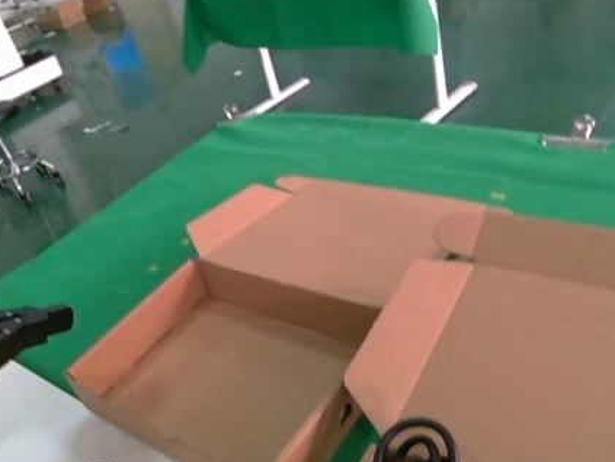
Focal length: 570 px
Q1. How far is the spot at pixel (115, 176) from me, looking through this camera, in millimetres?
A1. 2852 mm

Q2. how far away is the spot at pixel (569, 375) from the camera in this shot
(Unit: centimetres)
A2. 37.7 cm

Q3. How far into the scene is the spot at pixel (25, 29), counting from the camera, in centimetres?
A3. 637.9 cm

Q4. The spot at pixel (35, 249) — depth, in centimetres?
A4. 249.4 cm

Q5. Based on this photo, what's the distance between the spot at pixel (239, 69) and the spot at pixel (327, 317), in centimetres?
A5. 333.8 cm

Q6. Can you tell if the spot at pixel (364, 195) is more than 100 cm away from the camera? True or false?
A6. false

